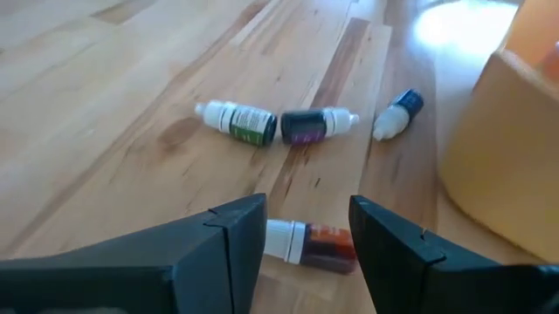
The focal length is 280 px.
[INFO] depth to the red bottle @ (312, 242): 11.9 centimeters
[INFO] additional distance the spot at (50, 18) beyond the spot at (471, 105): 10.8 centimeters
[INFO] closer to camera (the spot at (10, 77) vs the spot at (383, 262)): the spot at (383, 262)
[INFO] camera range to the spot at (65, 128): 16.3 centimeters
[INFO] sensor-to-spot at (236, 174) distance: 15.6 centimeters
